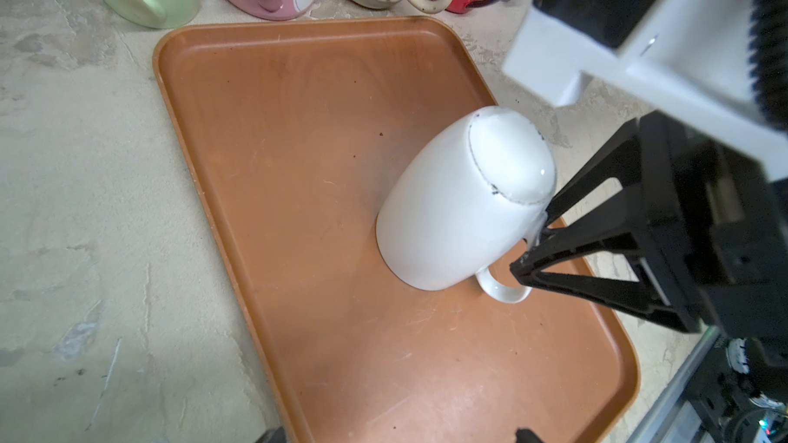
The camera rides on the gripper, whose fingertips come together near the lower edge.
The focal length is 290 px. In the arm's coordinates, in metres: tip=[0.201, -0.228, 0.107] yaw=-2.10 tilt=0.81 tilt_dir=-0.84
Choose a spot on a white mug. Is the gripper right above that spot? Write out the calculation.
White mug: pixel (470, 196)
Spot straight below the gripper: (348, 384)
Error right in the picture ≈ 0.039 m
Error up in the picture ≈ 0.085 m
Picture right, in the arm's axes = (cos(yaw), sin(yaw)) = (cos(-2.10), sin(-2.10)) = (-0.505, -0.863)
Picture up, in the arm's axes = (-sin(yaw), cos(yaw)) = (0.863, -0.505)
Move = error right × picture right + error up × picture up = 0.039 × (-0.505, -0.863) + 0.085 × (0.863, -0.505) = (0.054, -0.077) m
Goal = tip + move = (0.201, -0.228) + (0.054, -0.077) = (0.255, -0.305) m
Distance to move = √(0.054² + (-0.077)²) = 0.094 m
Lined up (within 0.02 m)? 0.094 ≥ 0.02, so no
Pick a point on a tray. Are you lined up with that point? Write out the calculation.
Tray: pixel (409, 376)
Spot straight below the gripper: (348, 384)
Error right in the picture ≈ 0.041 m
Error up in the picture ≈ 0.004 m
Picture right, in the arm's axes = (cos(yaw), sin(yaw)) = (cos(-2.10), sin(-2.10)) = (-0.505, -0.863)
Picture up, in the arm's axes = (-sin(yaw), cos(yaw)) = (0.863, -0.505)
Move = error right × picture right + error up × picture up = 0.041 × (-0.505, -0.863) + 0.004 × (0.863, -0.505) = (-0.017, -0.037) m
Goal = tip + move = (0.201, -0.228) + (-0.017, -0.037) = (0.184, -0.265) m
Distance to move = √((-0.017)² + (-0.037)²) = 0.041 m
Lined up (within 0.02 m)? 0.041 ≥ 0.02, so no
